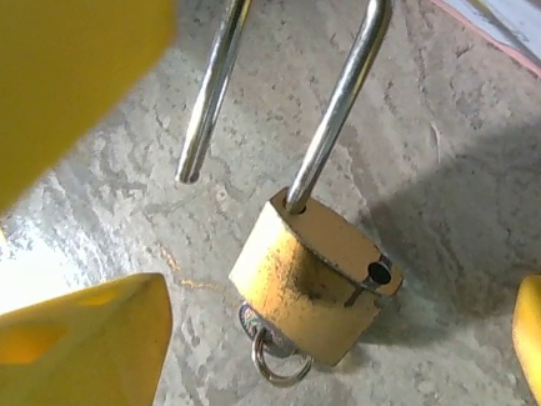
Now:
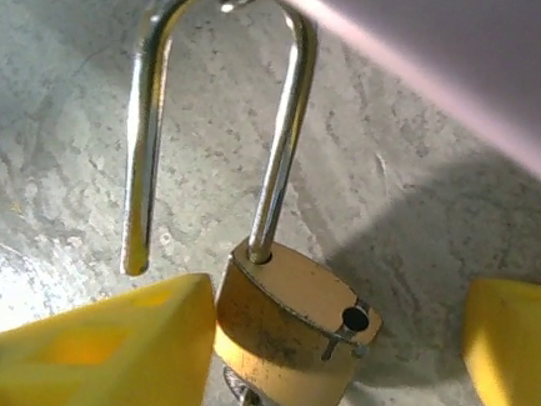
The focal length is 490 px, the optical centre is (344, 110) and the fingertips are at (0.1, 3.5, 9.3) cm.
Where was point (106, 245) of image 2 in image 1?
[165, 199]
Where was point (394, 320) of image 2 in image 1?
[437, 285]
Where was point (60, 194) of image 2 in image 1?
[126, 149]
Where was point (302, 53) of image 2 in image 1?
[381, 3]
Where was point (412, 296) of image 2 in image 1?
[457, 263]
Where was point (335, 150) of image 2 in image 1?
[391, 119]
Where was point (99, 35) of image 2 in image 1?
[177, 3]
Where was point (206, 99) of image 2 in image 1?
[271, 66]
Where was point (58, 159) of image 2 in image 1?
[127, 116]
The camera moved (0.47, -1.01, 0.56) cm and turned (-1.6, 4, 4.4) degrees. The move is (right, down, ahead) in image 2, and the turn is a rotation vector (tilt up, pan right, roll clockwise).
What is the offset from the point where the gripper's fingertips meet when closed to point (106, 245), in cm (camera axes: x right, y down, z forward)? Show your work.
Same point in image 1: (165, 199)
Lens distortion: small
Without the rotation = (165, 199) rotated by (1.6, -4, -4.4) degrees = (133, 202)
Shift in y = 202 − 245 = -43 px
Pixels from centre = 202 − 110 = 92 px
Depth = (focal length × move down − pixels from centre × move ahead) ÷ shift = (490 × (-1.01) − 92 × 0.56) ÷ (-43) = (-494.9 − 51.52) ÷ (-43) = -546.42 ÷ (-43) = 12.7 cm
Right of the camera = (x − centre x) × depth ÷ focal length = (106 − 344) × 12.7 ÷ 490 = -6.2 cm
Down from the camera = (y − centre y) × depth ÷ focal length = (245 − 110) × 12.7 ÷ 490 = 3.5 cm
From the fingertips = (right, down, depth) − fingertips = (-6.2, 3.5, 12.7) − (0.1, 3.5, 9.3) = (-6.3, 0.0, 3.4) cm
Between the fingers? no
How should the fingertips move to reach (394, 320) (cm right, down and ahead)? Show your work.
Same point in image 1: (437, 285)
Lens distortion: small
Without the rotation = (437, 285) rotated by (1.6, -4, -4.4) degrees = (414, 262)
Shift in y = 262 − 320 = -58 px
Pixels from centre = 262 − 110 = 152 px
Depth = (focal length × move down − pixels from centre × move ahead) ÷ shift = (490 × (-1.01) − 152 × 0.56) ÷ (-58) = (-494.9 − 85.12) ÷ (-58) = -580.02 ÷ (-58) = 10.0 cm
Right of the camera = (x − centre x) × depth ÷ focal length = (394 − 344) × 10.0 ÷ 490 = 1.0 cm
Down from the camera = (y − centre y) × depth ÷ focal length = (320 − 110) × 10.0 ÷ 490 = 4.3 cm
From the fingertips = (right, down, depth) − fingertips = (1.0, 4.3, 10.0) − (0.1, 3.5, 9.3) = (0.9, 0.8, 0.7) cm
Between the fingers? maybe
